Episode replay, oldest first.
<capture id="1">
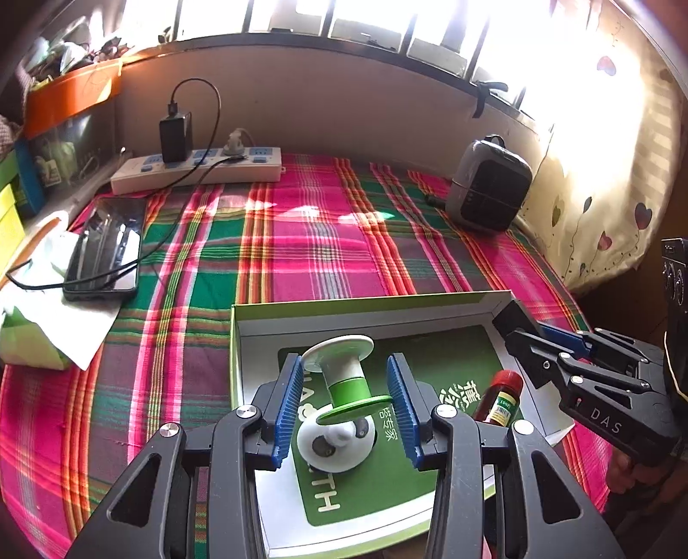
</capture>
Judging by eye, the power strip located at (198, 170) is 27.6 centimeters from the camera.
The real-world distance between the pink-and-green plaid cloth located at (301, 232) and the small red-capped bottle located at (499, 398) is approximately 22.6 centimeters.
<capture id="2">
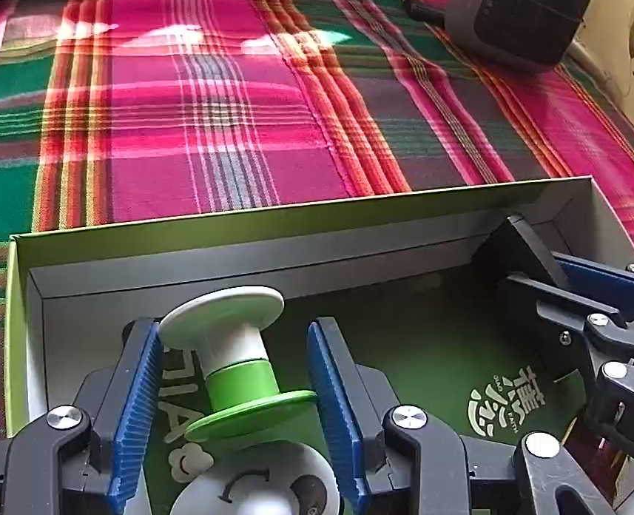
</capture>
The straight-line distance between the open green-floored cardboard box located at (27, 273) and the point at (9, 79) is 12.8 centimeters.
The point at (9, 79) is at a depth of 17.0 centimeters.
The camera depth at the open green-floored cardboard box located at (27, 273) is 10.8 centimeters.
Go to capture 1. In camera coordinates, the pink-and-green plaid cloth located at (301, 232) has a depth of 25.7 centimeters.
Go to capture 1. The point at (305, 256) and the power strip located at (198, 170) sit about 19.8 centimeters from each other.
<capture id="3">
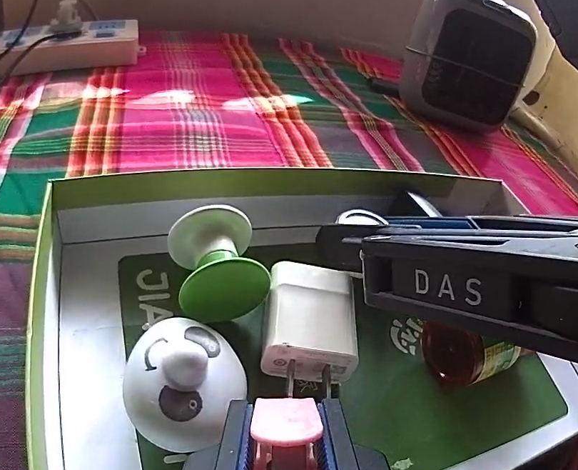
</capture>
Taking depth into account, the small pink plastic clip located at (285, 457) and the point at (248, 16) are 50.2 centimeters apart.
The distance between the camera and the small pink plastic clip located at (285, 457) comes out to 9.6 centimeters.
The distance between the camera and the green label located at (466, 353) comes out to 14.9 centimeters.
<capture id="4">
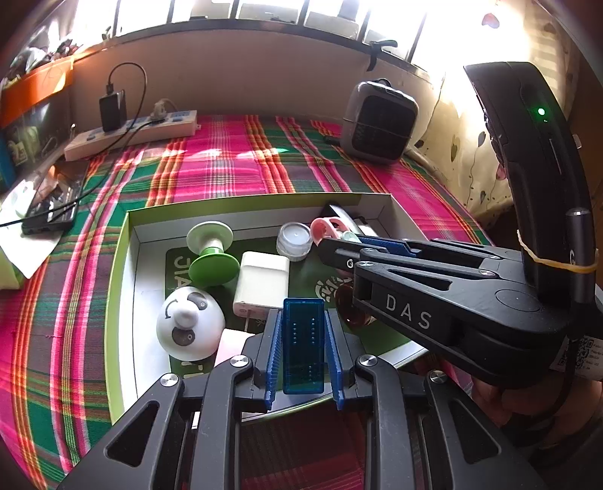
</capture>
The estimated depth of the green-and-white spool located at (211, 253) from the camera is 13.7 centimeters.
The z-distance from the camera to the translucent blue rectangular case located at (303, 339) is 11.1 centimeters.
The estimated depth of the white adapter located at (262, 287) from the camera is 13.8 centimeters.
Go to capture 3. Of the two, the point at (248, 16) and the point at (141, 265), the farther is the point at (248, 16).
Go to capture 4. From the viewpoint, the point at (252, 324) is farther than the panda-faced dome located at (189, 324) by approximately 3.0 centimeters.
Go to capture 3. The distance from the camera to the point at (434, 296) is 9.1 centimeters.
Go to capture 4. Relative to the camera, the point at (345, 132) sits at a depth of 32.5 centimeters.
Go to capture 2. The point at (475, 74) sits 29.1 centimeters from the camera.
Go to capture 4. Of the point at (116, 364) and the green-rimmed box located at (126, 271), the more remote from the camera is the green-rimmed box located at (126, 271).
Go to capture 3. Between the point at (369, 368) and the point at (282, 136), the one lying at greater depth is the point at (282, 136).
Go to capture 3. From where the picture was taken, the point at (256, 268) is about 15.0 centimeters away.
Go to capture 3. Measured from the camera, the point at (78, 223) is 17.2 centimeters away.
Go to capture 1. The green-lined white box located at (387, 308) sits 18.5 centimeters from the camera.
